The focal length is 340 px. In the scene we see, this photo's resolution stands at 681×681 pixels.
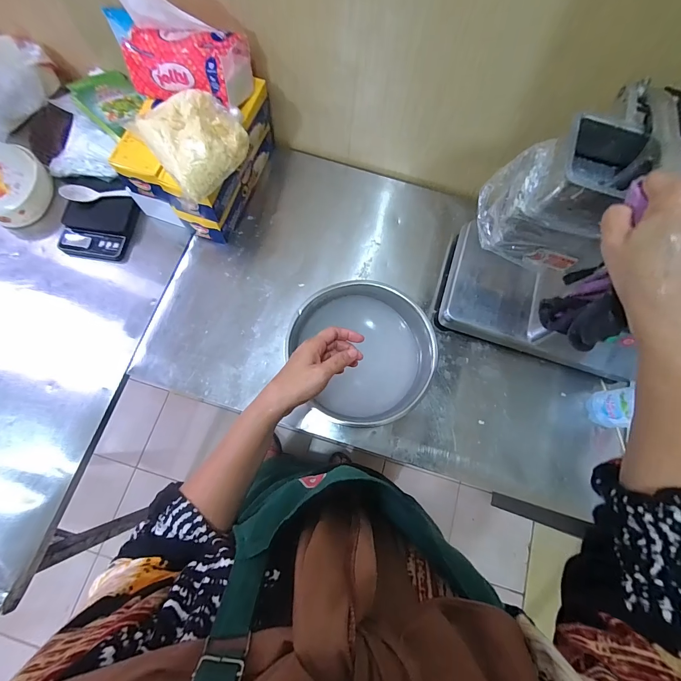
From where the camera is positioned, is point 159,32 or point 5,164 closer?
point 159,32

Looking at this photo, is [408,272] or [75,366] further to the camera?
[75,366]

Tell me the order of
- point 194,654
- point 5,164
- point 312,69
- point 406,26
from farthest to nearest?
point 5,164
point 312,69
point 406,26
point 194,654

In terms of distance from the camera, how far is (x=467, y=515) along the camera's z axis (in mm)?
1264

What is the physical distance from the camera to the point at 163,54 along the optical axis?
558mm

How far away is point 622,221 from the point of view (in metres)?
0.282

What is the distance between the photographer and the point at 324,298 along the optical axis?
632 mm

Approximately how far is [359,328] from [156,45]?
58.5 centimetres

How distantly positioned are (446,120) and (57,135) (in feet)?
2.750

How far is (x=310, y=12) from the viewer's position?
53.2 cm

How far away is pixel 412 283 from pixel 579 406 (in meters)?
0.406

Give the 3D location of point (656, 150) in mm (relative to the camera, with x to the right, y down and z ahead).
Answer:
(295, -177, 317)

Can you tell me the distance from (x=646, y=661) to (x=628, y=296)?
0.241 m

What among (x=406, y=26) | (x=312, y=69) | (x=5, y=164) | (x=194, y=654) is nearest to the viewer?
(x=194, y=654)

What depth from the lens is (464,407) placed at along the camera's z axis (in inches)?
25.90

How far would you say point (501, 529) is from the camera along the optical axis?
4.011 feet

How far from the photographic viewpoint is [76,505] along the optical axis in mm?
1115

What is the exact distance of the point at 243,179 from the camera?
2.344 ft

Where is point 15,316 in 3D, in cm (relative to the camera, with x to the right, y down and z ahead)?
(-89.9, -6.7, 94.1)

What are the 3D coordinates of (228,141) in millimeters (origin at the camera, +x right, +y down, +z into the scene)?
(-182, -322, 551)

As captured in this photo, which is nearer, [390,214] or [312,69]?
[312,69]

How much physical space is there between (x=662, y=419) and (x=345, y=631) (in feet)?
0.898

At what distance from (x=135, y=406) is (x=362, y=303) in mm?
1026
